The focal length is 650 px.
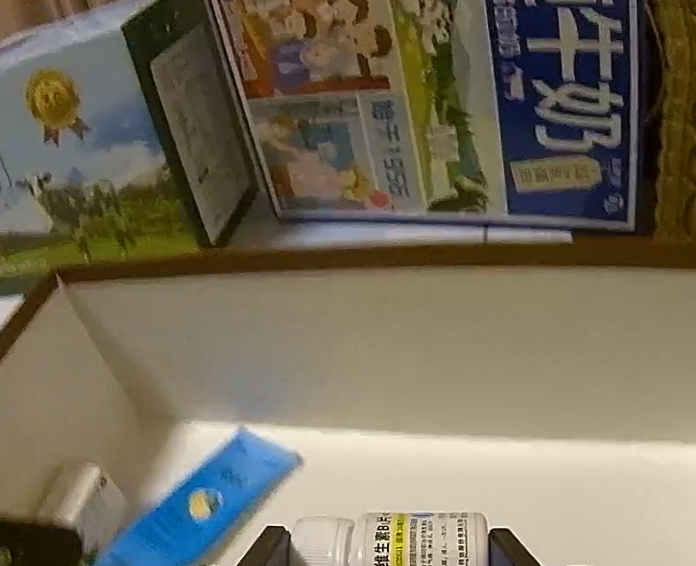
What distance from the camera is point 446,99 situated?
0.416m

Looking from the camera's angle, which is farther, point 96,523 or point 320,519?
point 96,523

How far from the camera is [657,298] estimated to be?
238mm

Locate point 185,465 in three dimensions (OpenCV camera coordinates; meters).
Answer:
(-0.091, 0.098, 0.348)

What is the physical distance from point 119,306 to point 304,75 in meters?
0.211

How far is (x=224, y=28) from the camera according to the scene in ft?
1.432

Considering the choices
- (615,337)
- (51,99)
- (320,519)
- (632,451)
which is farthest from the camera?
(51,99)

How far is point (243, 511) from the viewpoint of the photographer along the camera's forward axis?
1.012 ft

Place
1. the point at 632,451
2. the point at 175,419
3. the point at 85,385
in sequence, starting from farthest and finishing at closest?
1. the point at 175,419
2. the point at 85,385
3. the point at 632,451

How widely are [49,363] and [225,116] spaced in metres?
0.270

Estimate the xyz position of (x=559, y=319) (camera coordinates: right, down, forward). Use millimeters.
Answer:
(85, 13, 258)

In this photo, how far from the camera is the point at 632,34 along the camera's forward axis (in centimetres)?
34.5

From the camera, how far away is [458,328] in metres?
0.274

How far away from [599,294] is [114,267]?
0.220m

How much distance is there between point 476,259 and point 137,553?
204 millimetres

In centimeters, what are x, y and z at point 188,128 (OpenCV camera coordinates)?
(-11.5, -11.4, 46.5)

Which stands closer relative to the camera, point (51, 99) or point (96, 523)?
point (96, 523)

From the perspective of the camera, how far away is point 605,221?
0.428 metres

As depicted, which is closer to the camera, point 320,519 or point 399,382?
point 320,519

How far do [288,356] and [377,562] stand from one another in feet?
0.632

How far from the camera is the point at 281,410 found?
13.42 inches

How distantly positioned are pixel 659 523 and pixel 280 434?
199 millimetres

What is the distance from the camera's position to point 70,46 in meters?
0.394
